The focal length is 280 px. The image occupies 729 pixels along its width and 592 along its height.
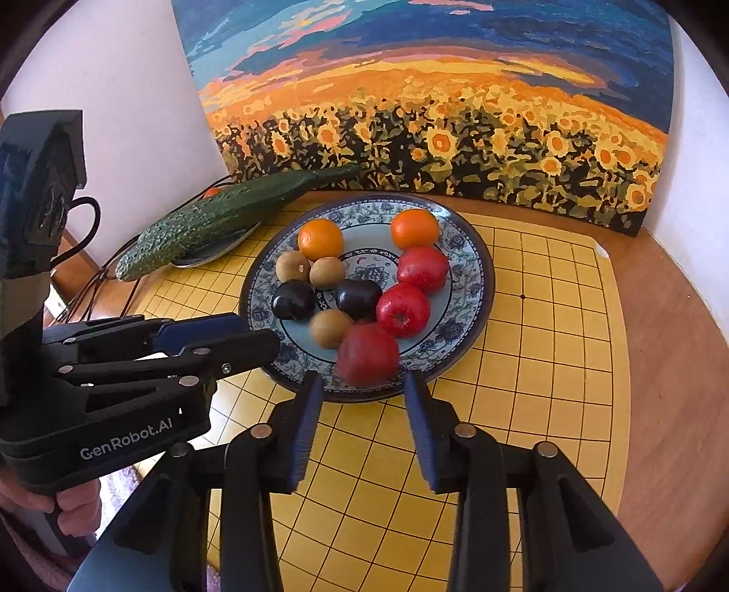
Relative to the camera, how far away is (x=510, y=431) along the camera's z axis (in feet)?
0.411

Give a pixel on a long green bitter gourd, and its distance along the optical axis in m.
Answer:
(228, 214), 0.223 m

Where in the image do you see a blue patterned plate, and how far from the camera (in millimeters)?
(469, 264), 178 millimeters

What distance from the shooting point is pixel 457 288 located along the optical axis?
0.174 meters

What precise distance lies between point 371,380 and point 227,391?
4.27 inches

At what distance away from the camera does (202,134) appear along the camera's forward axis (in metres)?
0.304

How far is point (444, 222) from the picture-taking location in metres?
0.203

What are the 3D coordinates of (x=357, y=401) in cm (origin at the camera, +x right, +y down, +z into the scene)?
(-0.4, 4.8, 13.4)

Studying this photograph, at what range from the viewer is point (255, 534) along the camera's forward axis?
0.131 ft

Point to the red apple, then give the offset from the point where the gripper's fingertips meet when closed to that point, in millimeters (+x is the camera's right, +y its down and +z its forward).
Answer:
(367, 353), offset (0, -13, 5)

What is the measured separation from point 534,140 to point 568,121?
0.038 meters

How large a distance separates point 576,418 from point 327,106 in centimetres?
31.2

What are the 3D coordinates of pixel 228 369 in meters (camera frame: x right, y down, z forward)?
(-0.060, 0.028, 0.110)

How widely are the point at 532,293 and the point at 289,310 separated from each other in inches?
6.49

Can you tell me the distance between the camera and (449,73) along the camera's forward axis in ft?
0.512

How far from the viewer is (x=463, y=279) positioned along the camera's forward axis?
6.94 inches

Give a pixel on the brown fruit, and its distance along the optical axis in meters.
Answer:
(331, 328), 0.157 meters

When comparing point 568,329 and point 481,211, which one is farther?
point 481,211

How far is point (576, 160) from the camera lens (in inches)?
6.45

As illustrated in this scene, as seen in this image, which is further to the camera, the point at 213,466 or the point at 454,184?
the point at 454,184

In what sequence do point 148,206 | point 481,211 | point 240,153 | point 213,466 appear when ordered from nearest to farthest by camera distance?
point 213,466, point 481,211, point 240,153, point 148,206
